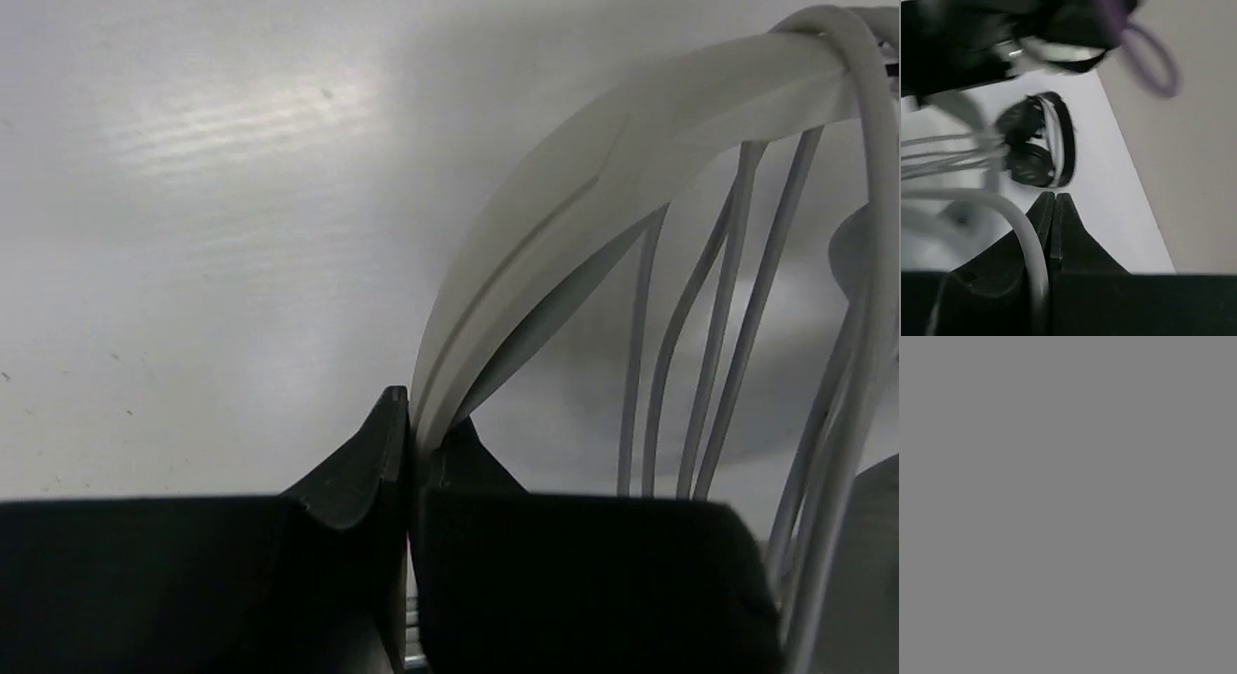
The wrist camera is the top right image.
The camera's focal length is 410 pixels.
(1) Depth check: which is nearer the camera, the spot at pixel (1117,228) or the spot at pixel (940,33)?
a: the spot at pixel (1117,228)
b: the spot at pixel (940,33)
Solution: b
(2) Figure out the depth difference between the spot at pixel (1103,226) and the closer spot at pixel (1028,24)
a: 29.1 in
b: 20.3 in
c: 14.1 in
Solution: b
(3) How far back from the lens is the spot at pixel (1087,121)?
a: 48.0 in
b: 12.6 in
c: 19.7 in
d: 30.8 in
Solution: d
